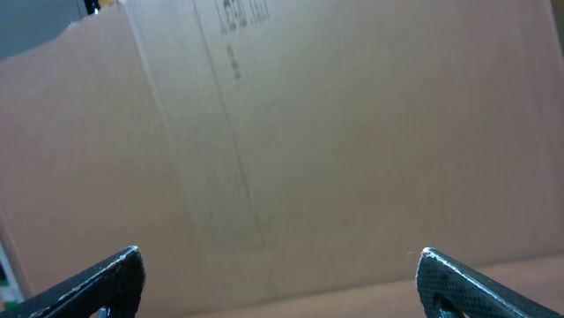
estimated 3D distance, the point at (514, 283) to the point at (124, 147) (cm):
83.6
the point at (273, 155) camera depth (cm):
61.8
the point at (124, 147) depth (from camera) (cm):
67.4
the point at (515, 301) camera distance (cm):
6.0
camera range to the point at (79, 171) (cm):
70.7
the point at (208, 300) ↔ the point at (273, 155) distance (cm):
40.0
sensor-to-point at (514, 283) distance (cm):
49.8
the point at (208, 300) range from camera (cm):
69.9
